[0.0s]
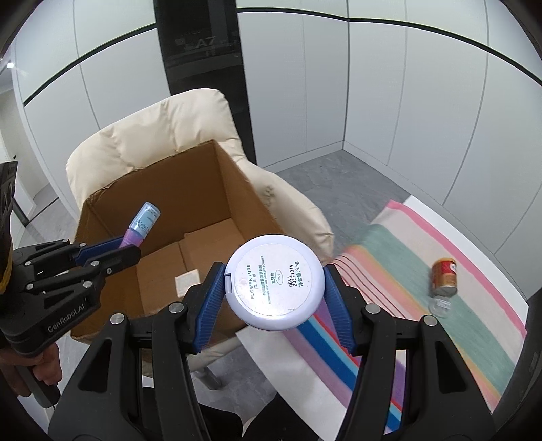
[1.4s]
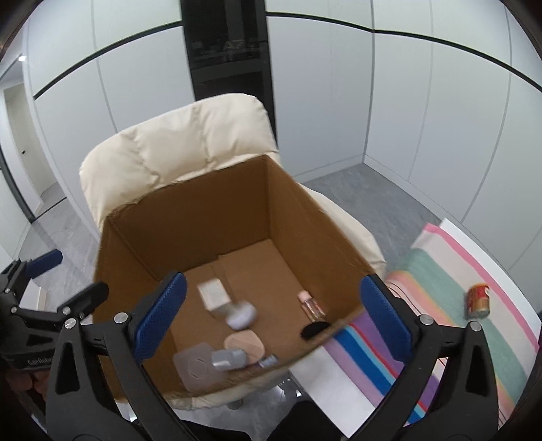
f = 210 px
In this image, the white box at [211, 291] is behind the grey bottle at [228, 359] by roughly 7cm.
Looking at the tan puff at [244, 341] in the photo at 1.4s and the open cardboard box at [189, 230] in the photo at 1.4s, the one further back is the open cardboard box.
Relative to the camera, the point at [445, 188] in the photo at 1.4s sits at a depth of 91cm.
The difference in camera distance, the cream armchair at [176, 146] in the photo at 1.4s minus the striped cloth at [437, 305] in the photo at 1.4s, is 17cm.
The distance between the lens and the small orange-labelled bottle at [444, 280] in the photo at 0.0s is 26cm.
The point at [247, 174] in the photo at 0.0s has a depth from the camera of 49cm.
